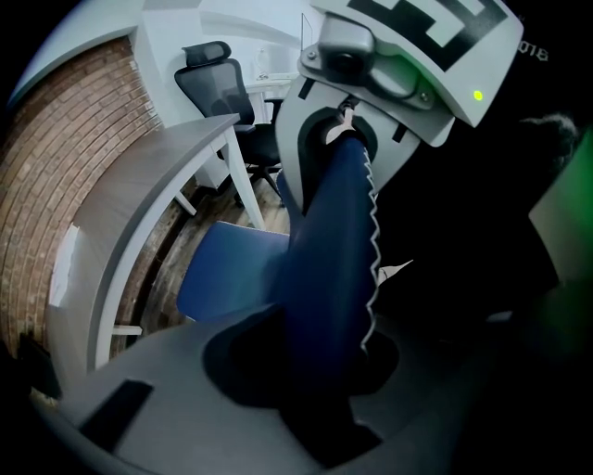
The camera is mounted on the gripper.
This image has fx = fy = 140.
What depth would a depth sensor at the camera report for the spot at [359, 175]? Use a full sentence. -> The distance between the lens and the spot at [359, 175] is 70 millimetres.
Is the spot at [309, 119] less than 37 millimetres from the camera? Write 1 for yes and 0 for no. -> 0
If I'm looking through this camera, how far away is the spot at [353, 273]? Tell me briefly. -> The spot at [353, 273] sits 67 millimetres from the camera.
Which is farther away in this picture, the spot at [180, 275] or the spot at [217, 118]? Use a full sentence. -> As for the spot at [180, 275] and the spot at [217, 118], the farther away is the spot at [180, 275].
How far is the spot at [358, 248] from me, looking through this camera? Use a full sentence. -> Looking through the camera, the spot at [358, 248] is about 72 millimetres away.
